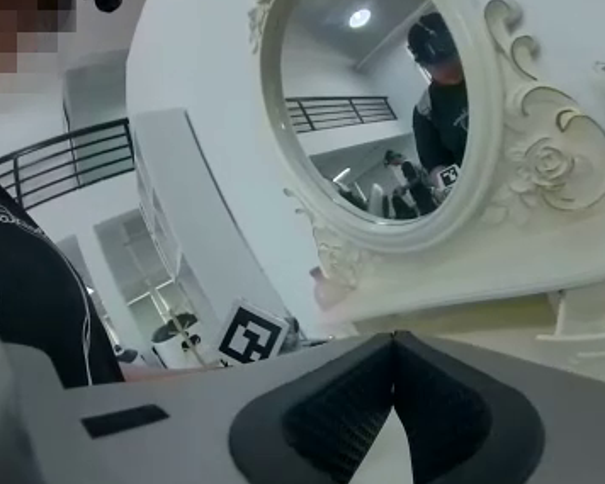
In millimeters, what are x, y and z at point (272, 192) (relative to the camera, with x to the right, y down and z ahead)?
(-97, -154, 837)

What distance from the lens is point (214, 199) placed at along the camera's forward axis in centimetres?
121.3

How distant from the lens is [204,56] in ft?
2.962

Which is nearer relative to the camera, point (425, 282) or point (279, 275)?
point (425, 282)

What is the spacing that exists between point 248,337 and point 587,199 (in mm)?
439

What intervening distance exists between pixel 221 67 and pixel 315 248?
0.707 meters

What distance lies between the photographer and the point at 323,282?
2.187 ft

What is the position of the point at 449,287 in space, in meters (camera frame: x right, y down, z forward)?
(0.212, 0.074, 0.338)

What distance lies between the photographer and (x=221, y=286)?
111.3 cm

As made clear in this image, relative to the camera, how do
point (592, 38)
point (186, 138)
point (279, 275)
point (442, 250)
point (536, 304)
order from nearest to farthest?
point (592, 38), point (536, 304), point (442, 250), point (279, 275), point (186, 138)

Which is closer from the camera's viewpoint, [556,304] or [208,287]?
[556,304]

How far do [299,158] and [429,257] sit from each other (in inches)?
15.55

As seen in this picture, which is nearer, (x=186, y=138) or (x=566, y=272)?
(x=566, y=272)

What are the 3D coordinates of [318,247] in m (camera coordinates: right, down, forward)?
(0.042, 0.014, 0.696)

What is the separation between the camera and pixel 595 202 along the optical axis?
18.1 centimetres

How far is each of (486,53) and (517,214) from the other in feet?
0.772

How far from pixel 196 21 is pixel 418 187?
1155mm

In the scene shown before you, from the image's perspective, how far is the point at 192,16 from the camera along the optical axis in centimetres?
89.6

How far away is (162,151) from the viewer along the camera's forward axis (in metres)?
1.162

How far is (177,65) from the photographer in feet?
3.903

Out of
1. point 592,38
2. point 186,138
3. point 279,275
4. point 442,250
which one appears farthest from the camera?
point 186,138

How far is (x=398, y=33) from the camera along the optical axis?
327 millimetres

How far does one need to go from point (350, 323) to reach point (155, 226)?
4.954 feet
